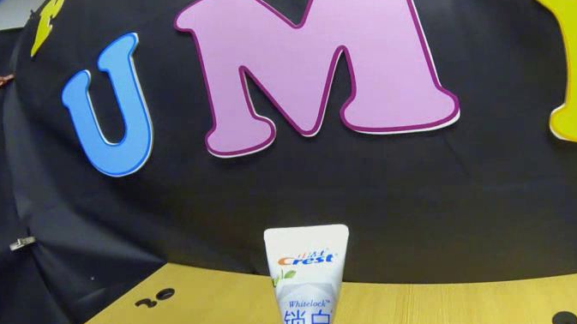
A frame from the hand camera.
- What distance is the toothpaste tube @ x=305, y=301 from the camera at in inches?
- The depth is 4.5 inches.
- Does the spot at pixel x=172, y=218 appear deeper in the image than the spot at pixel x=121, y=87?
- yes
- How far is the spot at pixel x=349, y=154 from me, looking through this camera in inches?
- Close to 14.7 inches.
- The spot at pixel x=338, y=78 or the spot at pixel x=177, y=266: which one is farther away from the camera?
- The spot at pixel x=177, y=266 lies farther out.
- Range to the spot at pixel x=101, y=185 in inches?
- I'd say 23.3 inches.
